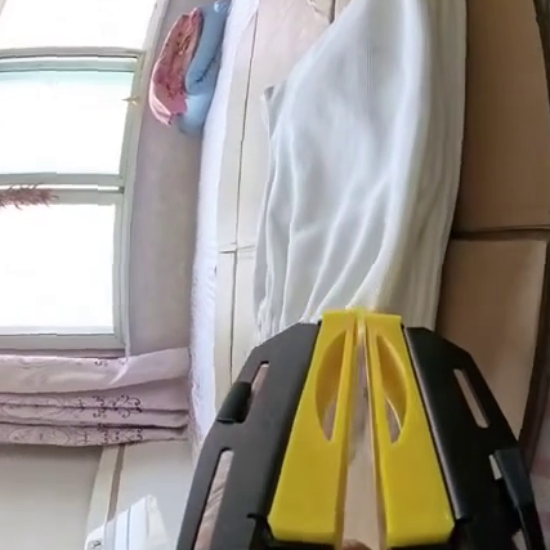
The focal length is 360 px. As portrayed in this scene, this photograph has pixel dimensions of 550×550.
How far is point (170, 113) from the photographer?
2.322 metres

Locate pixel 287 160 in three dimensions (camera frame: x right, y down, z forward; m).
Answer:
(0.013, -0.149, 0.464)

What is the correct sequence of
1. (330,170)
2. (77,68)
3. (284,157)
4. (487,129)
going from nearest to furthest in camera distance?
(487,129) → (330,170) → (284,157) → (77,68)

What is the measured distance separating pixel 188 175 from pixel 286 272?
2654mm

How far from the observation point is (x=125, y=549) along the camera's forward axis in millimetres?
1487

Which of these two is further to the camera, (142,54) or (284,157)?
(142,54)

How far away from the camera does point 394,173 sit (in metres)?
0.245

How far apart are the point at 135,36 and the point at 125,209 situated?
172.4 cm

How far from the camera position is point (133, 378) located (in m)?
2.591

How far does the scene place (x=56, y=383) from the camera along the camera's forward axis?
242.6cm

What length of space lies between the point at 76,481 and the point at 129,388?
31.29 inches

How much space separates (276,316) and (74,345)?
119.07 inches

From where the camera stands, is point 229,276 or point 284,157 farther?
point 229,276

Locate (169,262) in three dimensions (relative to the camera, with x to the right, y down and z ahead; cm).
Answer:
(-84.0, -11.1, 286.9)

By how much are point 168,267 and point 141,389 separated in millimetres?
961

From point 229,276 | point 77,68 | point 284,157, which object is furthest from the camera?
point 77,68

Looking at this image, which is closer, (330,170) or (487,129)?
(487,129)

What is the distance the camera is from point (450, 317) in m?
0.245

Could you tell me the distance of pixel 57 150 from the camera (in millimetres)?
2833

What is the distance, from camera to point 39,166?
2.790m

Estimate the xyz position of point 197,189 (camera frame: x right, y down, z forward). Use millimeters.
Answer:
(-620, -670, 2856)

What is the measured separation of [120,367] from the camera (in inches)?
102.16

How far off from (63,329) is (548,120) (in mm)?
3458
